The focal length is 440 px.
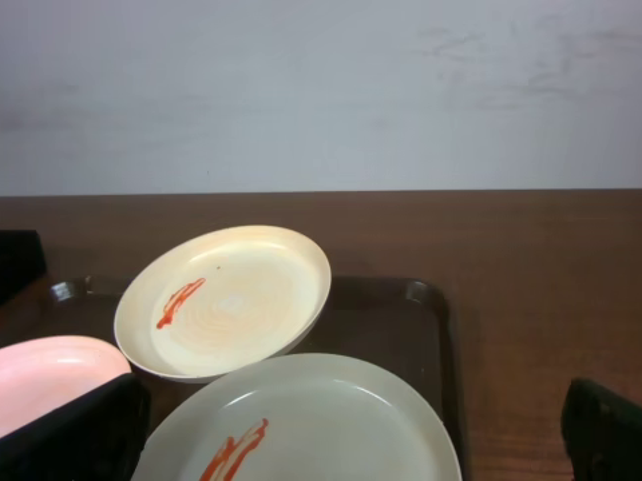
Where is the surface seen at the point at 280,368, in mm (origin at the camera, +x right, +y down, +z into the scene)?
(-29, 91, 314)

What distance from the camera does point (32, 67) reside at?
65.5 centimetres

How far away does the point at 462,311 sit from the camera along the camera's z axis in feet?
1.222

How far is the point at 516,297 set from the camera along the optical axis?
1.253ft

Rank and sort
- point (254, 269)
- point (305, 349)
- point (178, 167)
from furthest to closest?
1. point (178, 167)
2. point (254, 269)
3. point (305, 349)

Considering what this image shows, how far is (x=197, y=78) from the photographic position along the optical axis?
0.608 metres

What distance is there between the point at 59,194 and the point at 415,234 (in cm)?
61.2

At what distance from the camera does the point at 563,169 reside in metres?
0.556

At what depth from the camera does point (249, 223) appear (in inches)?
22.82

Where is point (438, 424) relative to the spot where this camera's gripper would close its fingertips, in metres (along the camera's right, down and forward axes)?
(0.064, 0.076, 0.161)

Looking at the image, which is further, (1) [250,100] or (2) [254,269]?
(1) [250,100]

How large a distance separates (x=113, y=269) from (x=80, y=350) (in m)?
0.170

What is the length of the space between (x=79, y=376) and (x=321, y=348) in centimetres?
19.3

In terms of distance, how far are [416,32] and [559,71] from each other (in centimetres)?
18.0

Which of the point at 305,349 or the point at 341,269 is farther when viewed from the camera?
the point at 341,269

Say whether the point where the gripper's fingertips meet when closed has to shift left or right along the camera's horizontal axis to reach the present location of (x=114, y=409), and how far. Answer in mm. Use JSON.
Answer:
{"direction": "left", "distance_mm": 46}

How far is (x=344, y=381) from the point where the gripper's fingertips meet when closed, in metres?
0.218

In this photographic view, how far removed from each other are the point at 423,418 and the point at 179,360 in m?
0.201

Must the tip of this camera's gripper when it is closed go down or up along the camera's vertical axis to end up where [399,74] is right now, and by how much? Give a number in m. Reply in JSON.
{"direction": "up", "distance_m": 0.247}

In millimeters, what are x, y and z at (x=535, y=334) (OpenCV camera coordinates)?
(173, 76, 337)

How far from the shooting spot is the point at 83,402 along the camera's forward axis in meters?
0.080

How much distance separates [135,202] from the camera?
2.277ft

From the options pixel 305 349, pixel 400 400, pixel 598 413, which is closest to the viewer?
pixel 598 413

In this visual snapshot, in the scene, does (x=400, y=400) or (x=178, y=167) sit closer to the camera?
(x=400, y=400)

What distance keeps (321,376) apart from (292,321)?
2.76 inches

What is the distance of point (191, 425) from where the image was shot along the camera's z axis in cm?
28.7

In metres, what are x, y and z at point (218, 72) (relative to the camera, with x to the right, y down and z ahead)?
(-0.138, -0.228, 0.598)
